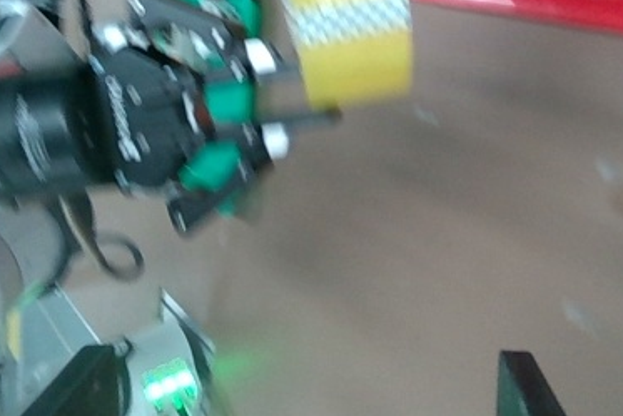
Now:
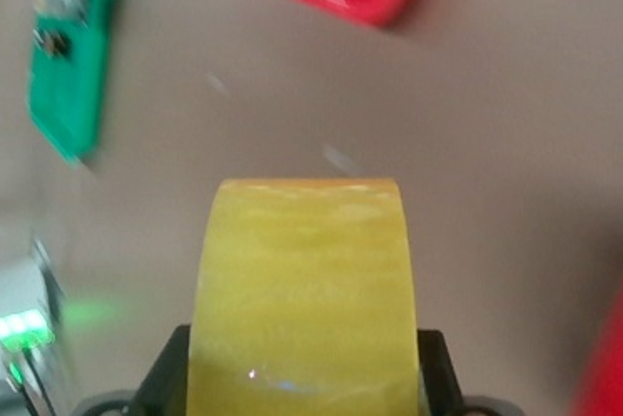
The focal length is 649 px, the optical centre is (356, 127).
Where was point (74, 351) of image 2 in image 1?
[232, 406]
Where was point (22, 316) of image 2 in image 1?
[175, 376]
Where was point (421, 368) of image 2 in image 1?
on the gripper
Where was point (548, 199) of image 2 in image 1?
out of view
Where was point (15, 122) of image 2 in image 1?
hidden
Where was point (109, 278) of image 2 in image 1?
[283, 325]
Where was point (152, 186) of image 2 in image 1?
[339, 226]
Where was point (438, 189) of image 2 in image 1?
out of view
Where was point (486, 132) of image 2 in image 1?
out of view
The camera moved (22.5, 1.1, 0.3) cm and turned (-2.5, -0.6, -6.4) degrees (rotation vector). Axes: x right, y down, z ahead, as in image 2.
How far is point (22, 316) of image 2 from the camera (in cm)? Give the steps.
In image 1: (175, 376)
Lens distortion: small
With the camera's turn undone = (175, 376) rotated by (2.5, 0.6, 6.4) degrees = (160, 323)
Parallax in x = 160 - 22 = 138 px
Pixels from centre = 160 - 356 = -196 px
Depth = (focal length * move right - pixels from centre * move ahead) / parallax = (649 * 22.5 - (-196) * 0.3) / 138 = (14602.5 - (-58.8)) / 138 = 14661.3 / 138 = 106.2 cm
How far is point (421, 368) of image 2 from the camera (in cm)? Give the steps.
In image 1: it moves with the camera, so can't triangulate
Estimated depth ~ 13.5 cm
